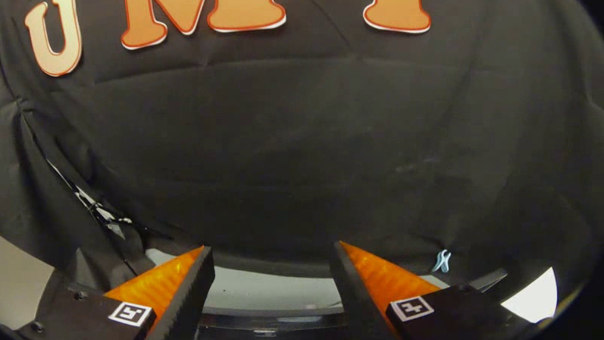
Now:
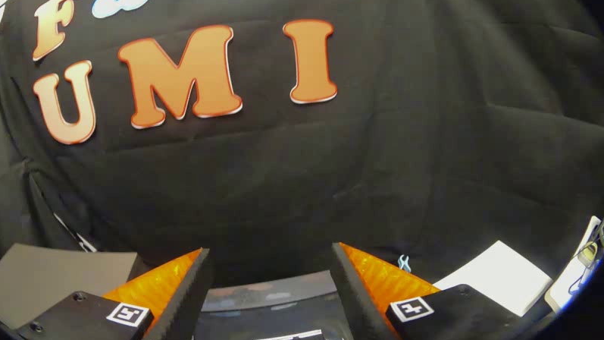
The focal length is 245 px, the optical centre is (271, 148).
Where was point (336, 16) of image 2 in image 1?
out of view
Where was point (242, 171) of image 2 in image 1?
[277, 118]
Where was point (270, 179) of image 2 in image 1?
[317, 134]
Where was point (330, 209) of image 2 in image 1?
[387, 186]
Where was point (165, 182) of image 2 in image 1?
[168, 125]
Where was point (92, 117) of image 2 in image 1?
[78, 41]
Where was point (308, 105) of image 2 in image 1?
[388, 33]
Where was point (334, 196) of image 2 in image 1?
[398, 169]
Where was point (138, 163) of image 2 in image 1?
[133, 98]
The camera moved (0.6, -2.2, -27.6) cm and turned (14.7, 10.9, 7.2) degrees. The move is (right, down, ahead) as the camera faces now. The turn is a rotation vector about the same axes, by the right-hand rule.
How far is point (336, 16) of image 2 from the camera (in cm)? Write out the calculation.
Same point in image 1: out of view, so can't triangulate
Estimated depth ≈ 71.2 cm
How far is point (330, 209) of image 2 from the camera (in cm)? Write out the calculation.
Same point in image 1: (387, 186)
Lens distortion: too large to triangulate
Estimated depth ≈ 94.1 cm
